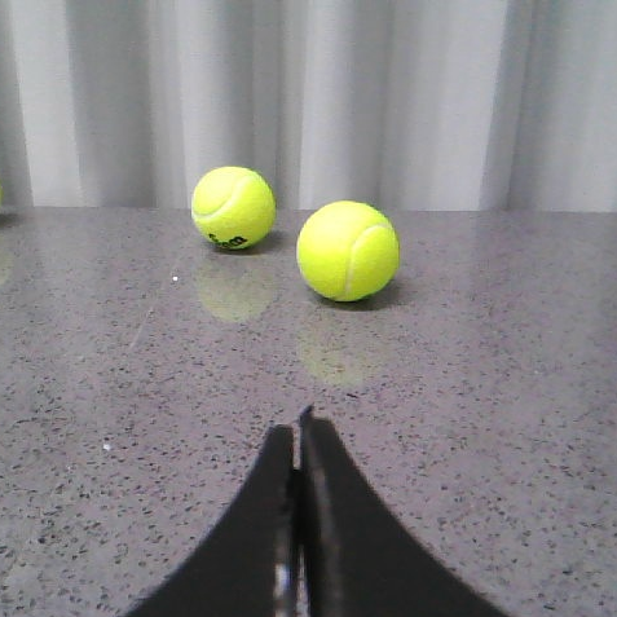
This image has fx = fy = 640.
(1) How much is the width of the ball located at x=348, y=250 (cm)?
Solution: Roughly 6.6cm
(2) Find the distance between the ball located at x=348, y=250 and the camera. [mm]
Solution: Roughly 395mm
